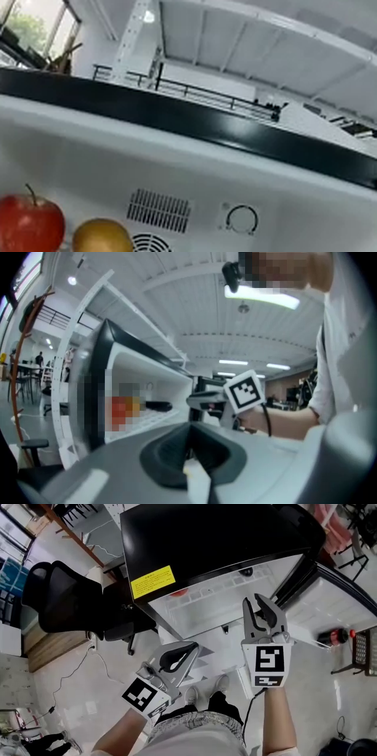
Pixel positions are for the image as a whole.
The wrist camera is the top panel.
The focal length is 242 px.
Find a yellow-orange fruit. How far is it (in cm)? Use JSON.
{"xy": [103, 244], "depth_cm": 24.0}
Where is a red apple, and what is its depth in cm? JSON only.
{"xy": [24, 228], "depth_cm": 20.8}
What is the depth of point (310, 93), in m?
1.302
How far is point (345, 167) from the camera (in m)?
0.134
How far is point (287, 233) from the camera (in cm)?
28.8
